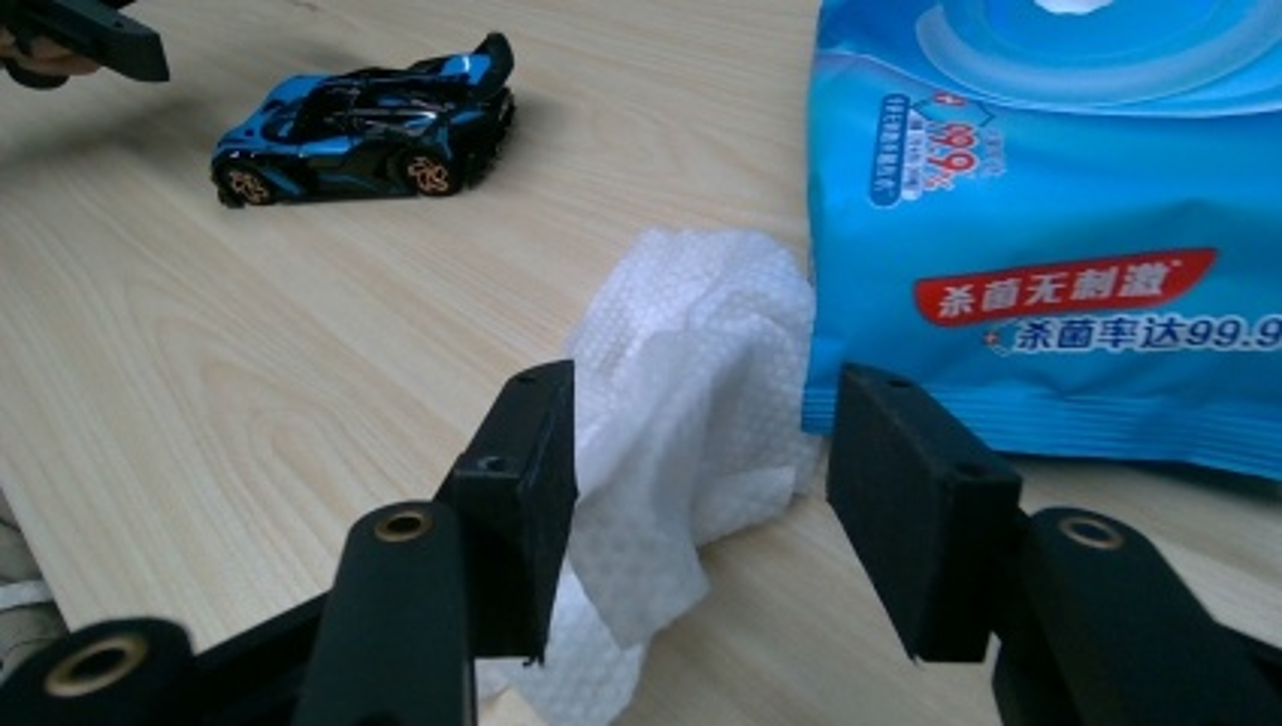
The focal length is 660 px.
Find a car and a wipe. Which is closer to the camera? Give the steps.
Car: pixel (370, 131), depth ≈ 26.0 cm
Wipe: pixel (1047, 240), depth ≈ 12.7 cm
Compare the depths: 12.7 < 26.0
Closer: wipe
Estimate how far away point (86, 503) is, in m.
0.203
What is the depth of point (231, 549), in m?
0.183
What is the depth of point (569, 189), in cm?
25.6
